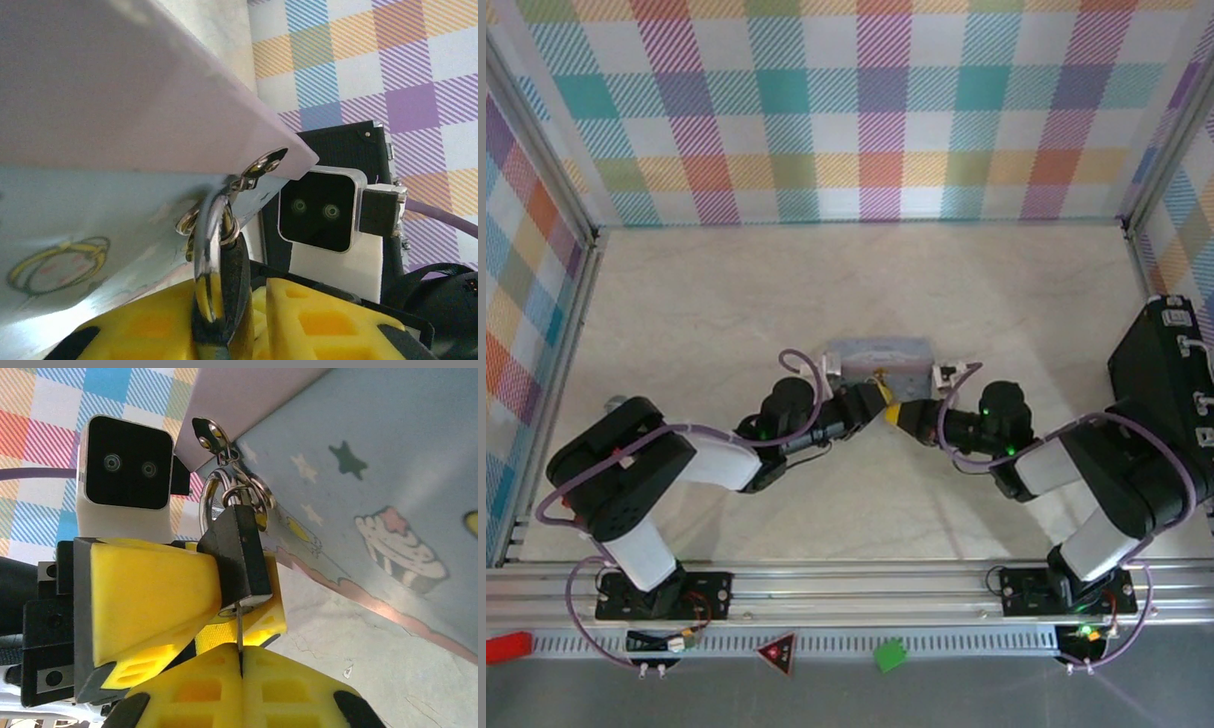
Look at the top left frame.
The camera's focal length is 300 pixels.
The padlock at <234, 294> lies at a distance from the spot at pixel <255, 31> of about 73.7 centimeters.
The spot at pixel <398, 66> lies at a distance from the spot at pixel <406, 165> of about 19.9 centimeters.
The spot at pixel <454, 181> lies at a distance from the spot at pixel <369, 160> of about 24.8 centimeters.
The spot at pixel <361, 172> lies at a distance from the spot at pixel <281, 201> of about 4.7 centimeters.
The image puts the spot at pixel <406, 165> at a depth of 59.3 centimeters.
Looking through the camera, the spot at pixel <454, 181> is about 56.5 centimeters away.
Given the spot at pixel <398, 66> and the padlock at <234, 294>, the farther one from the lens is the spot at pixel <398, 66>.
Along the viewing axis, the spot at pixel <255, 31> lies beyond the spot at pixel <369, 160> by 25.2 centimeters.
